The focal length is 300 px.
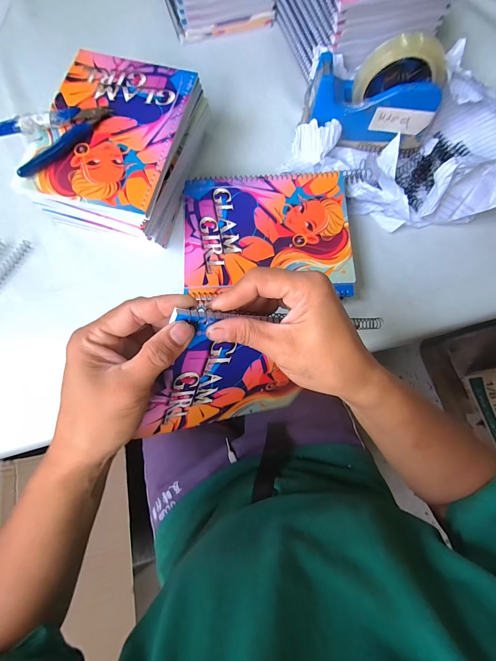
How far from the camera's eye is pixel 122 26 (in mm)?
489

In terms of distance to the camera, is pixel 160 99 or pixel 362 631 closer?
pixel 362 631

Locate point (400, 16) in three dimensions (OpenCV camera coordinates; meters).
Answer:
(0.186, -0.382, 0.368)

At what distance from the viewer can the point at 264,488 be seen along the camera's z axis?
359mm

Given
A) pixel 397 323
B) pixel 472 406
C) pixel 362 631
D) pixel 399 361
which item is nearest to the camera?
pixel 362 631

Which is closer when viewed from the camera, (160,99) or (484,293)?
(160,99)

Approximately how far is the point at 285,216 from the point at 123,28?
1.453 ft

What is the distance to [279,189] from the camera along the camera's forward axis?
0.376 metres

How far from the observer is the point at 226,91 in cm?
45.4

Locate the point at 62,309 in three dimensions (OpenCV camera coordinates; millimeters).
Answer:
(-235, -27, 383)

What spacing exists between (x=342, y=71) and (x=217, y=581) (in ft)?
1.863

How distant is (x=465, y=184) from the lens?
1.173ft

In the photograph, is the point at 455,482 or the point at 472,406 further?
the point at 472,406

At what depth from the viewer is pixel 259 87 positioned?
0.459 meters

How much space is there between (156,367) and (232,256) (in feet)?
0.676

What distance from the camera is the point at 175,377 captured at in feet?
0.757

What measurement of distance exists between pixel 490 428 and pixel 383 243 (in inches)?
33.74

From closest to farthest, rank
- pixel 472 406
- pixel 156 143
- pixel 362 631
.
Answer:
pixel 362 631
pixel 156 143
pixel 472 406

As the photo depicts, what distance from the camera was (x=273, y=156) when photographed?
0.427 metres

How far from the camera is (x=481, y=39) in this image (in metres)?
0.522

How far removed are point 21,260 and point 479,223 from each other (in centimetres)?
59.9

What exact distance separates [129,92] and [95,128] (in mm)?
62

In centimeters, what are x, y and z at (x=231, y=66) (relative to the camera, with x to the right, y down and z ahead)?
(-2.6, -40.4, 46.3)
